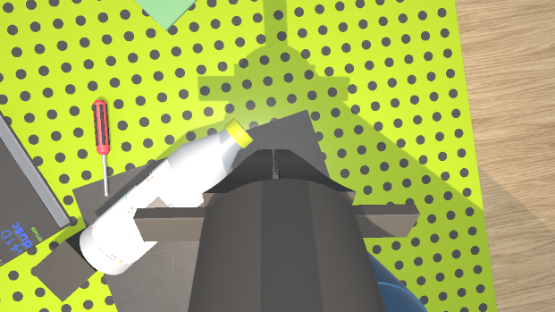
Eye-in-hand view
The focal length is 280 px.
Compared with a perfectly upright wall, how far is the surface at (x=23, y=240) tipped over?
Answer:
90°
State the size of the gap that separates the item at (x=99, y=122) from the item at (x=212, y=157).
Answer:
1.8 centimeters
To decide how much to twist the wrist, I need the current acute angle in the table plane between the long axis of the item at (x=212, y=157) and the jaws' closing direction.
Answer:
41°
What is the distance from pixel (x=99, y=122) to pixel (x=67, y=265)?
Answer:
13.7 centimeters
